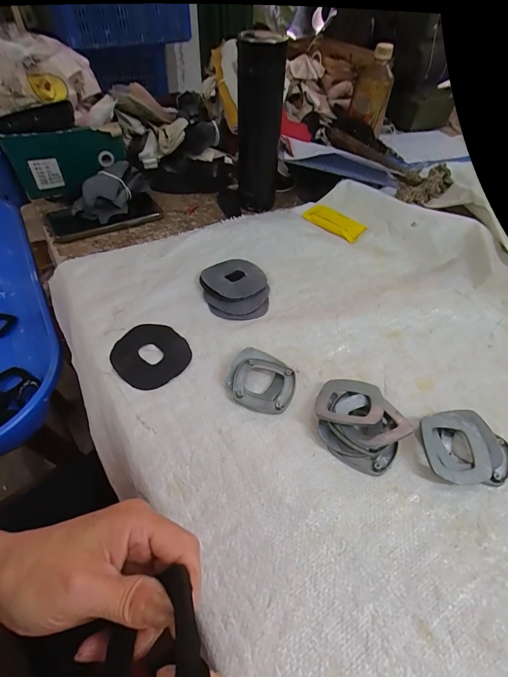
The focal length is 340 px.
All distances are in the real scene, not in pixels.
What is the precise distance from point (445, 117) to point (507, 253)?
1.985 ft

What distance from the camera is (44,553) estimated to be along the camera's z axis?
177 mm

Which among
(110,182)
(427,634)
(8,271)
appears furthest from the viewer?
(8,271)

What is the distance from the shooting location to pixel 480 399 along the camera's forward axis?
36.1 centimetres

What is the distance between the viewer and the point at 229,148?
2.206 ft

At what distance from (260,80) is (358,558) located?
59.1cm

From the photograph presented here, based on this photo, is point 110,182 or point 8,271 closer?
point 110,182

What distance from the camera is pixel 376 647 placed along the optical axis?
0.23 metres

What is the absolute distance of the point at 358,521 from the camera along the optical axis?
0.909 feet

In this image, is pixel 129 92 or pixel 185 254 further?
pixel 129 92

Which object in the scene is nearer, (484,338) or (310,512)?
(310,512)

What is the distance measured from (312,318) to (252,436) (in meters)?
0.17

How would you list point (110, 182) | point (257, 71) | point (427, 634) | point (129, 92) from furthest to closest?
point (129, 92), point (110, 182), point (257, 71), point (427, 634)

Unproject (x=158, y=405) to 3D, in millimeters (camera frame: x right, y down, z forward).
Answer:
(-93, 66, 329)

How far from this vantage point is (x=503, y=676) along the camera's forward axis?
22.1 centimetres

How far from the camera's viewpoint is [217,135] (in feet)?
2.25

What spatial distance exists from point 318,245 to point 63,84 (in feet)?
1.61

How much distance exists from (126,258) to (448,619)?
0.51 m

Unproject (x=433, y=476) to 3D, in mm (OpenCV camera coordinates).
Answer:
(163, 125, 305)

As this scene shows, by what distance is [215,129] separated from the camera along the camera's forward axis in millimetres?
676

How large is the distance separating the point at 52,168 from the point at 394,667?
28.04 inches

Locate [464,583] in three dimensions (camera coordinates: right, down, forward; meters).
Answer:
(0.158, 0.184, 0.253)

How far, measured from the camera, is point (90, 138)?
0.54 meters
